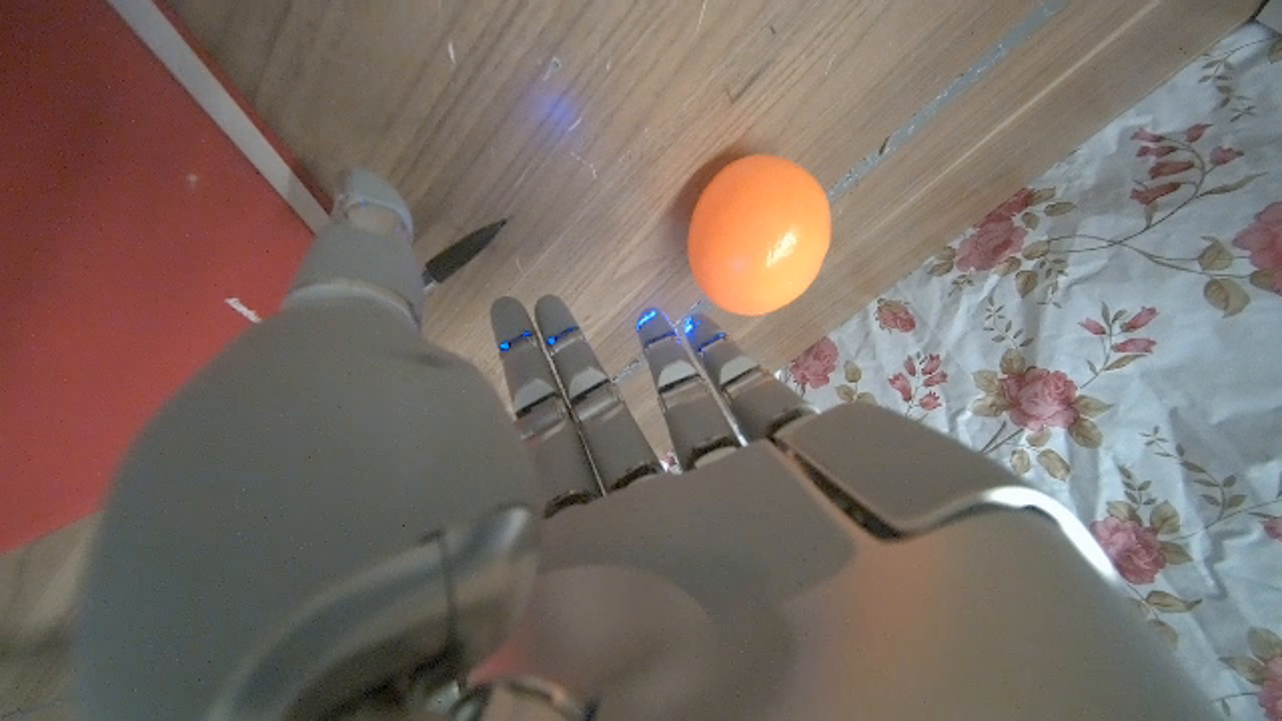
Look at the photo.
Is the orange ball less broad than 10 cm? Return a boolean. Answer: True
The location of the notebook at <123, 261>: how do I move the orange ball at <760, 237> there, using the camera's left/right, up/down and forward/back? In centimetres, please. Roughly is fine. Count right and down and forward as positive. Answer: -20, 3, -10
